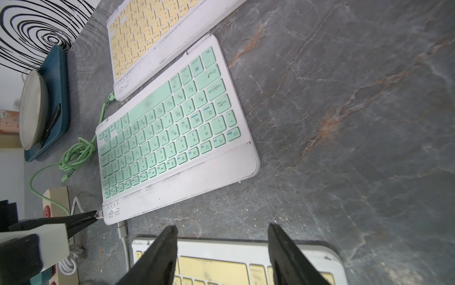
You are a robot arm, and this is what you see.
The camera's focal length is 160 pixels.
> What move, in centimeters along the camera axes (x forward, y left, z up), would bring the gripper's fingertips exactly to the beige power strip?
(24.3, 35.3, -5.3)
